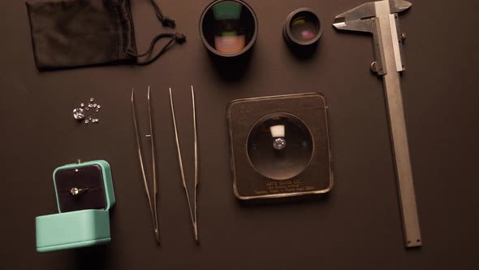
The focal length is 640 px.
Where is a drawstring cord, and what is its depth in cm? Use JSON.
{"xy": [161, 51], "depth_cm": 64.5}
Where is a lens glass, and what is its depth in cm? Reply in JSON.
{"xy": [279, 146], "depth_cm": 63.1}
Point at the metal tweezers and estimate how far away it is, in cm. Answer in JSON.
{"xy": [141, 164], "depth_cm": 63.4}
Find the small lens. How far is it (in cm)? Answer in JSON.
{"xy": [302, 28], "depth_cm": 63.6}
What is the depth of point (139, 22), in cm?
64.9
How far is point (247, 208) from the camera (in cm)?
63.7
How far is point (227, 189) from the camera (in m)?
0.638
